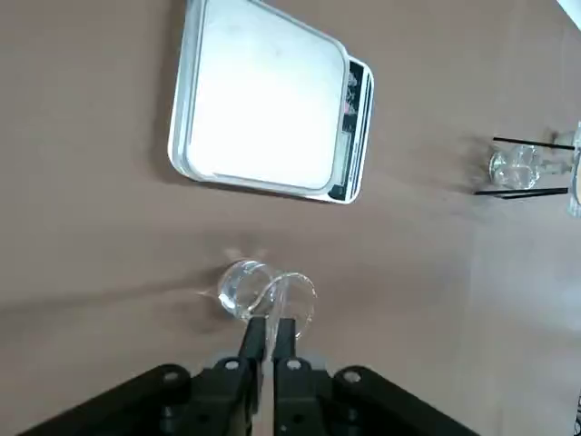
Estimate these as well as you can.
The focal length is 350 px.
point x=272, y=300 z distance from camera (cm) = 26.4
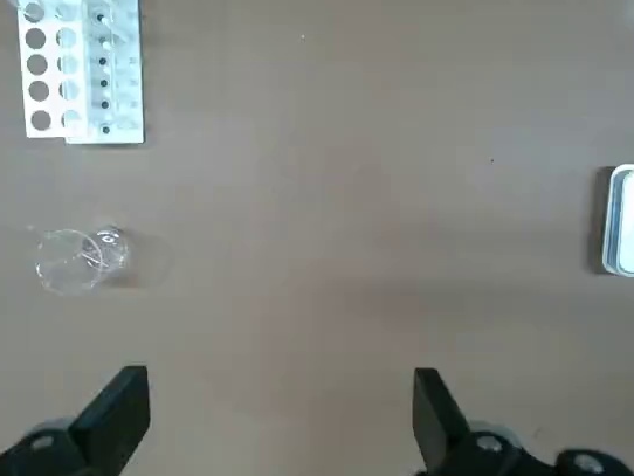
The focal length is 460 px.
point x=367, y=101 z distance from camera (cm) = 60.0
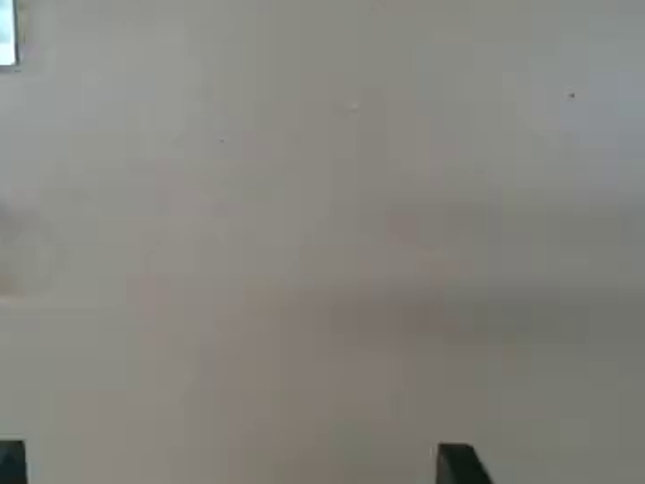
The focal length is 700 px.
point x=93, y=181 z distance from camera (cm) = 58.2
